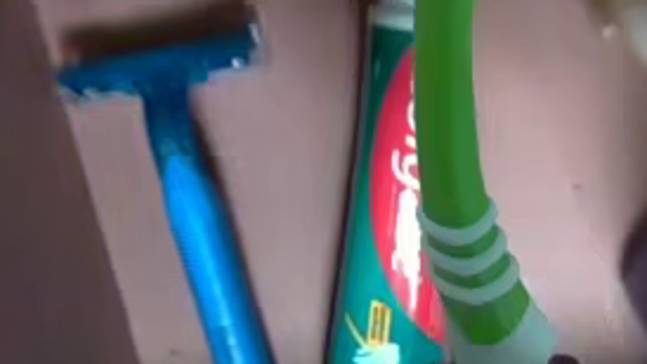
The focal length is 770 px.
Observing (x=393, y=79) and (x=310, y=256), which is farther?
(x=310, y=256)

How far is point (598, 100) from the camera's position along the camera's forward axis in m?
0.17

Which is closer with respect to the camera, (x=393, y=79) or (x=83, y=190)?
(x=393, y=79)

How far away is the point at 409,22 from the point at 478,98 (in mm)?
28

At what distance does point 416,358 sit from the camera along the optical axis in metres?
0.18

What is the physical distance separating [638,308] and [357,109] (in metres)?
0.08

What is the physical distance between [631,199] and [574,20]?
4.7 centimetres

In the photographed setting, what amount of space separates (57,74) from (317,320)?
81 mm

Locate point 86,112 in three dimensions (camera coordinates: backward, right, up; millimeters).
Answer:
(-182, -51, 16)

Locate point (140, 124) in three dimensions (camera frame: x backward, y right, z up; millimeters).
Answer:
(-182, -40, 13)

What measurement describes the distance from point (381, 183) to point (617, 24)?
6.2 centimetres

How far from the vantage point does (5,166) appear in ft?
0.51

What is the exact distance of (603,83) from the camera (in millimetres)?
173

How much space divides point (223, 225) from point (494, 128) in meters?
0.07

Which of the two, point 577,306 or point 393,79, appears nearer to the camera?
point 393,79

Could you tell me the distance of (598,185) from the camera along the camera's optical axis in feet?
0.59

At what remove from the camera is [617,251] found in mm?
183

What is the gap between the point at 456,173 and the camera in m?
0.08

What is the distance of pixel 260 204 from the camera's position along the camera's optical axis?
0.609ft

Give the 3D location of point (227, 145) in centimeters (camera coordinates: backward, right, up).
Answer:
(-18.2, -2.1, 0.9)

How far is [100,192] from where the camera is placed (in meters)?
0.19
